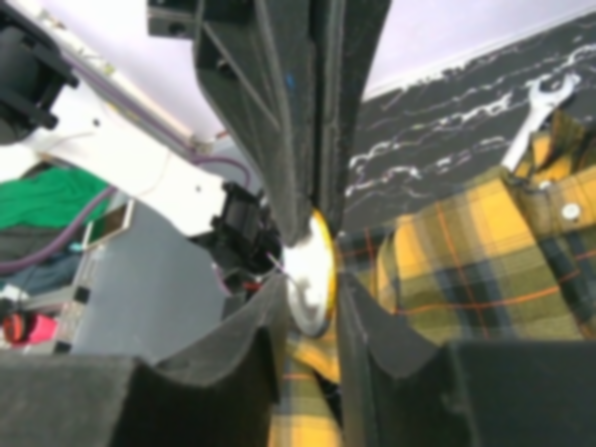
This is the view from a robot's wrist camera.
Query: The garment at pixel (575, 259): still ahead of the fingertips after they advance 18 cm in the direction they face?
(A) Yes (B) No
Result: (B) No
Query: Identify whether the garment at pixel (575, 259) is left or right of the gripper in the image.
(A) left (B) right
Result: (B) right
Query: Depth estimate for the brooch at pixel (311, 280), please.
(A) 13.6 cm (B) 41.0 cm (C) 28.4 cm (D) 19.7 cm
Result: (A) 13.6 cm
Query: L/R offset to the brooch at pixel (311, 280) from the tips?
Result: Right 0.6 cm
